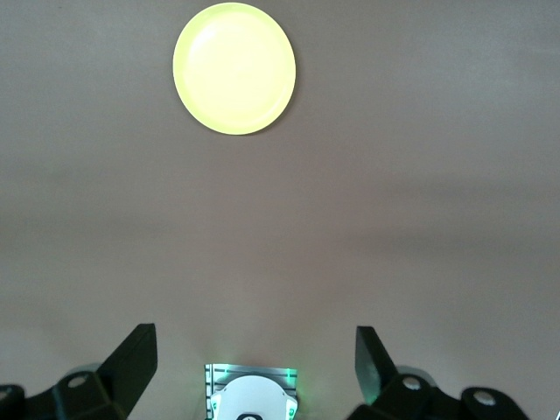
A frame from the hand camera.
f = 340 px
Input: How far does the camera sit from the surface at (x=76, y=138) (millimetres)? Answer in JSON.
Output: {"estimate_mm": 562}
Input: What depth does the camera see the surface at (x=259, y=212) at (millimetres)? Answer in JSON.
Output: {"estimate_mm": 595}
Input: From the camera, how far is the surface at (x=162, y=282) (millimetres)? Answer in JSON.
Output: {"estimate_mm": 648}
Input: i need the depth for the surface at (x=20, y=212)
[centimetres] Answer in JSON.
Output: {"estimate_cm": 60.9}
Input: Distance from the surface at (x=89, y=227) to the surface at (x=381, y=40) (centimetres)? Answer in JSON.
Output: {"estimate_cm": 58.7}
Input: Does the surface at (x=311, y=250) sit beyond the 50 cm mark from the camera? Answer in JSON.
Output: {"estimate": true}
